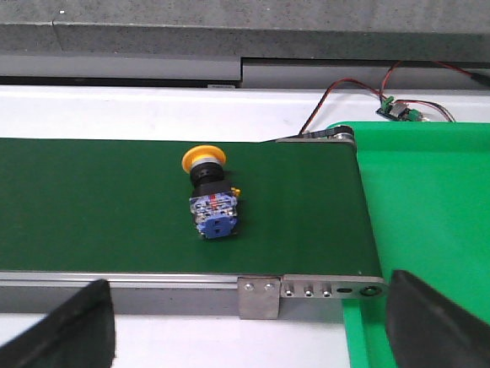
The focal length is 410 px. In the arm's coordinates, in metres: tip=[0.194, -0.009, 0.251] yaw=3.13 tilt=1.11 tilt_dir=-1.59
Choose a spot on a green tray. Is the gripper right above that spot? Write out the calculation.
Green tray: pixel (441, 181)
Spot straight below the gripper: below the picture
Gap right in the picture ≈ 0.209 m
Gap up in the picture ≈ 0.268 m
Picture right, in the arm's axes = (cos(yaw), sin(yaw)) = (cos(3.13), sin(3.13)) = (-1.000, 0.012)
Picture up, in the arm's axes = (-sin(yaw), cos(yaw)) = (-0.012, -1.000)
Move = gap right × picture right + gap up × picture up = 0.209 × (-1.000, 0.012) + 0.268 × (-0.012, -1.000) = (-0.212, -0.265) m
Goal = tip + move = (0.194, -0.009) + (-0.212, -0.265) = (-0.018, -0.274) m
Length of the move = √((-0.212)² + (-0.265)²) = 0.339 m
Lined up (within 0.02 m)? 0.339 ≥ 0.02, so no
